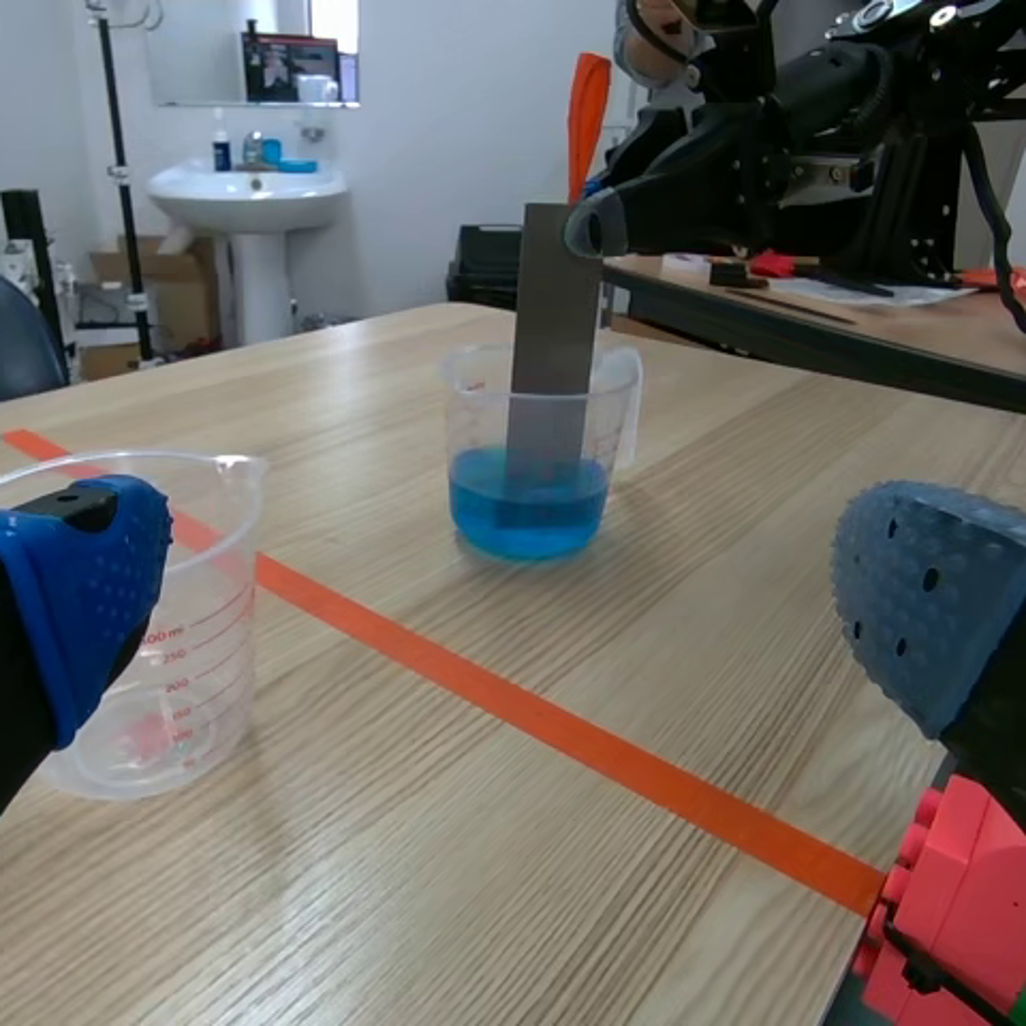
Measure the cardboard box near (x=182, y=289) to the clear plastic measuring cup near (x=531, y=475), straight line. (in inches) 92.8 inches
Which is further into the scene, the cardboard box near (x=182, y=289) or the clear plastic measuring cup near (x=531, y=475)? the cardboard box
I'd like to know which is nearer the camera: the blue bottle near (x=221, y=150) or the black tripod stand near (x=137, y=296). the black tripod stand
